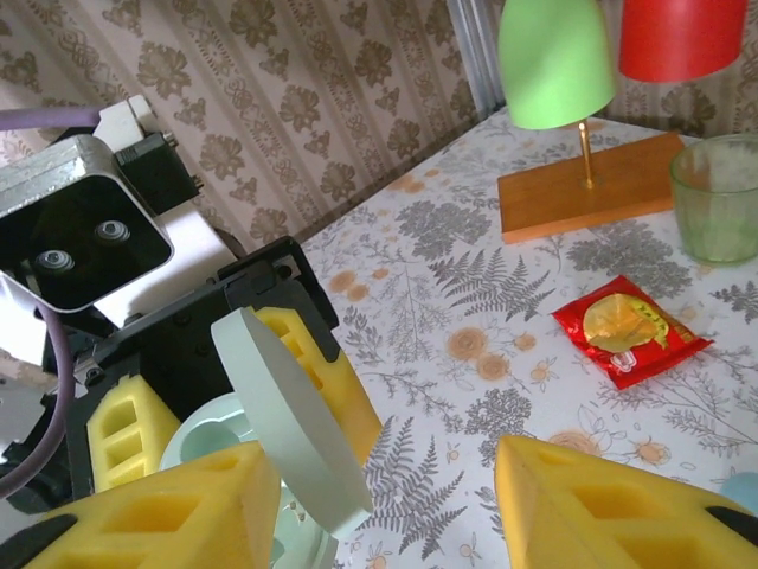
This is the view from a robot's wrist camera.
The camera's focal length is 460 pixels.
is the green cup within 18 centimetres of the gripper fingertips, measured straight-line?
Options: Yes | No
No
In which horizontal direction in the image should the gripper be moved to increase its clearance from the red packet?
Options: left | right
left
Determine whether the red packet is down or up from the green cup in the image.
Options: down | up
down
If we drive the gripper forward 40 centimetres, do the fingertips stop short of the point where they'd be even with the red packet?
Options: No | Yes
No
